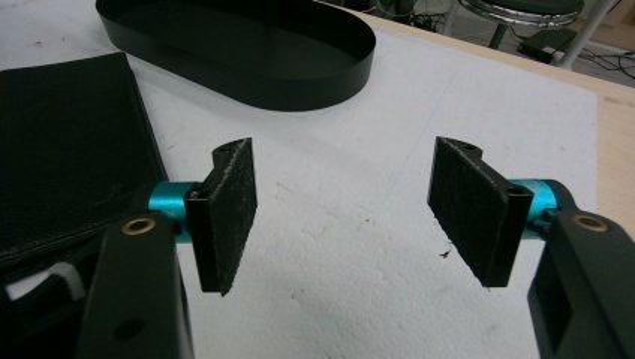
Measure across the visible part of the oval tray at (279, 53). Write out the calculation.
True size ≈ 22.7 cm
Edge pixels: (132, 55), (372, 55)
Size in pixels = 372 − 132 = 240 px
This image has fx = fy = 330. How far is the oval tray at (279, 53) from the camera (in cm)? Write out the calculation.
Distance = focal length × true size ÷ size in pixels = 330 × 22.7 ÷ 240 = 31.2 cm
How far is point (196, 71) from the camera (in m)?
0.272
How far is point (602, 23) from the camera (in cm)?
185.7
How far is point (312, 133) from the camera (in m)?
0.247
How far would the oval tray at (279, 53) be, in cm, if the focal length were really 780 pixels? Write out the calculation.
Distance = focal length × true size ÷ size in pixels = 780 × 22.7 ÷ 240 = 73.8 cm
